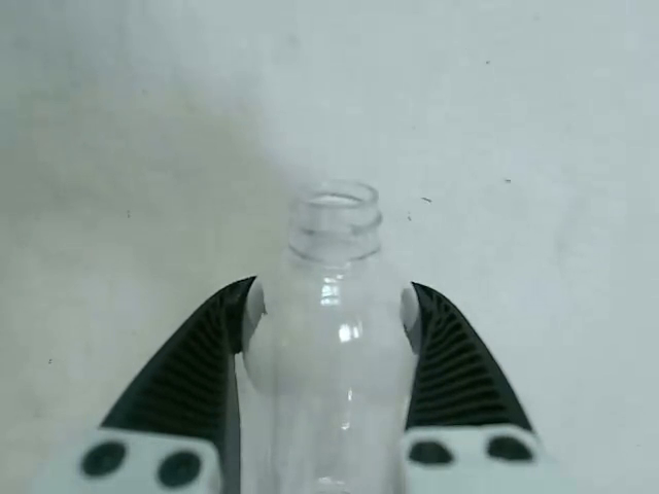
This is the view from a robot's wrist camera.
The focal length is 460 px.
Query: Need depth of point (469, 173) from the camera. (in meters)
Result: 0.160 m
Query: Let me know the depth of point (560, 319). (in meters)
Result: 0.178 m
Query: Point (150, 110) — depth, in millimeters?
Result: 153 mm
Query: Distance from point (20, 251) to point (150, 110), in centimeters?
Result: 7.3 cm
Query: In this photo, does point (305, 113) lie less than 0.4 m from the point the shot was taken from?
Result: yes
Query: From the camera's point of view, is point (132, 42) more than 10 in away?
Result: no
